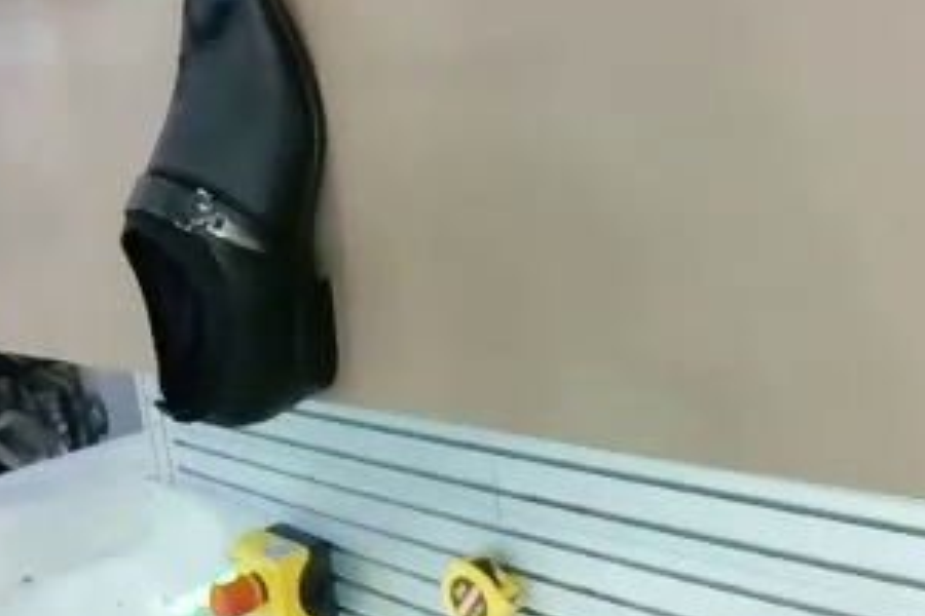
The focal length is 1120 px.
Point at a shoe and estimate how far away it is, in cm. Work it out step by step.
Pixel: (217, 238)
Edge pixels: (137, 186), (322, 177)
Size in pixels = √((322 - 137)² + (186 - 177)²) = 185 px
Physical size ≈ 10.3 cm
Depth = focal length × physical size / size in pixels = 1120 × 10.3 / 185 = 62.4 cm
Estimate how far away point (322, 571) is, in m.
0.967
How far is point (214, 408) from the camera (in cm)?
62.5
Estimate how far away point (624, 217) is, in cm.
47.1
